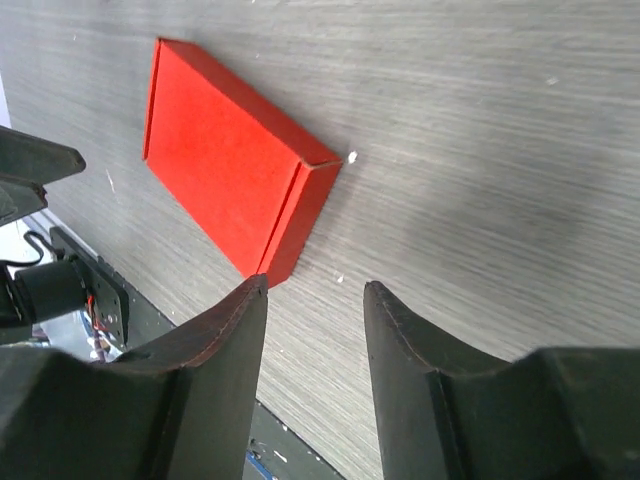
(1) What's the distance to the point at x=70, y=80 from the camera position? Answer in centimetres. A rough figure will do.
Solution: 37
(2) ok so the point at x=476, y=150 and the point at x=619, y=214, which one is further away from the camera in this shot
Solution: point at x=476, y=150
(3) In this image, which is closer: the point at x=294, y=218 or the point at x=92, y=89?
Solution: point at x=294, y=218
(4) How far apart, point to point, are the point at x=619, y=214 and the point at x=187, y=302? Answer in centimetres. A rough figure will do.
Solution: 29
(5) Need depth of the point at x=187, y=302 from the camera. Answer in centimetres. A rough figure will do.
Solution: 32
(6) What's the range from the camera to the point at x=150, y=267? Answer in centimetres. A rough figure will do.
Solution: 35
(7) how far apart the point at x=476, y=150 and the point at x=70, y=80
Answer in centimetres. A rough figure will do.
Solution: 39
